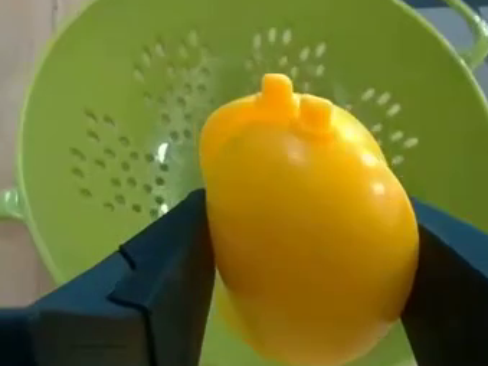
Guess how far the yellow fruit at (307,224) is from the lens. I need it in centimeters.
The yellow fruit at (307,224) sits about 8.0 centimeters away.
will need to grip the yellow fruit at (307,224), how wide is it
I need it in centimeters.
About 3.7 centimeters, judging by the image.
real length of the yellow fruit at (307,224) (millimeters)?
57 millimeters, roughly.
